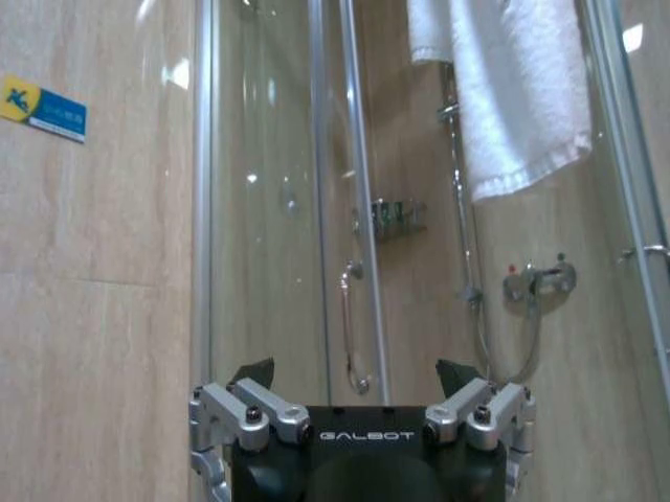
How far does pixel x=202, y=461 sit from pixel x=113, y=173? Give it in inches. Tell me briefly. Somewhere around 28.8 inches.
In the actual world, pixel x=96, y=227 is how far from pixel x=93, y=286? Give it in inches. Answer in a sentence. The distance is about 3.5 inches.
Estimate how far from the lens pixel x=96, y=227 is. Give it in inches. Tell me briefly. 26.7 inches.
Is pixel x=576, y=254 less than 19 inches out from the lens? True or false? False
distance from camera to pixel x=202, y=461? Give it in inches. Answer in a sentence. Its depth is about 5.8 inches.
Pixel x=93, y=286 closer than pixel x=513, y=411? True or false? False
